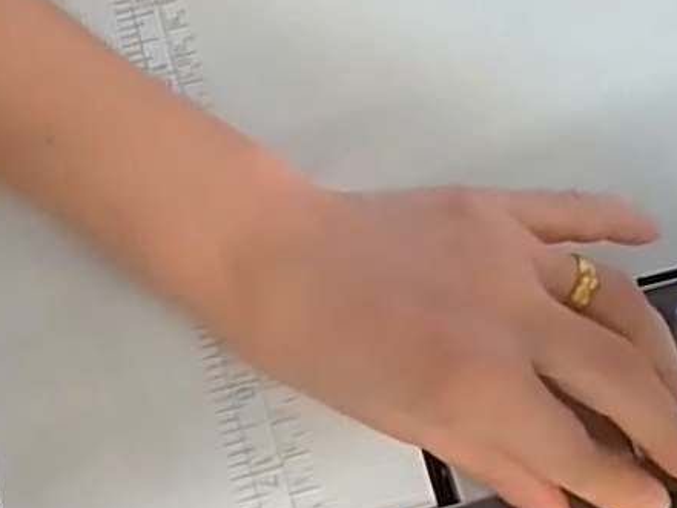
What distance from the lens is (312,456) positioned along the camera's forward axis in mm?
262

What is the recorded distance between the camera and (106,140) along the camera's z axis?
239mm

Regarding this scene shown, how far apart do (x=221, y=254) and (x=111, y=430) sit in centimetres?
6.6

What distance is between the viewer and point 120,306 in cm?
26.7

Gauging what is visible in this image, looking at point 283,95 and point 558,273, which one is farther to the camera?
point 283,95

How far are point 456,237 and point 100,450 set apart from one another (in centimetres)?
11.6

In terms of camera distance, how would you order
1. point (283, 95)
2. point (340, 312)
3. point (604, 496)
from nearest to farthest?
point (340, 312)
point (604, 496)
point (283, 95)

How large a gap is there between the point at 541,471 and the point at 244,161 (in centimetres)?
11.0

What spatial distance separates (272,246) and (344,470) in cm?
7.2

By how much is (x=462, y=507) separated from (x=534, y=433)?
0.041 m

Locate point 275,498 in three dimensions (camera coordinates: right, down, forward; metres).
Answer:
(-0.018, 0.068, 0.258)

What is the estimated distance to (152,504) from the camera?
25.4 centimetres

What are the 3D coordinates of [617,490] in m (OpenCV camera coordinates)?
(0.073, 0.062, 0.252)

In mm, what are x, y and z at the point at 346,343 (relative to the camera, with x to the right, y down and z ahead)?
(2, 21, 222)

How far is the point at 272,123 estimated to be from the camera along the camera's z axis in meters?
0.283

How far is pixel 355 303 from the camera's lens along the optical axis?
0.222m

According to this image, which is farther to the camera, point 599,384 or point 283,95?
point 283,95

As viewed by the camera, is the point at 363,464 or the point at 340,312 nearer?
the point at 340,312

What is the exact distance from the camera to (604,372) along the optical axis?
23.6 centimetres

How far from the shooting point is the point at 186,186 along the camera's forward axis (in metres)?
0.239

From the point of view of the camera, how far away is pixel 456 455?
24.3 cm

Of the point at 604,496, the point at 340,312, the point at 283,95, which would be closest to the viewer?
the point at 340,312

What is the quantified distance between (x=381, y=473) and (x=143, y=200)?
10.1 centimetres
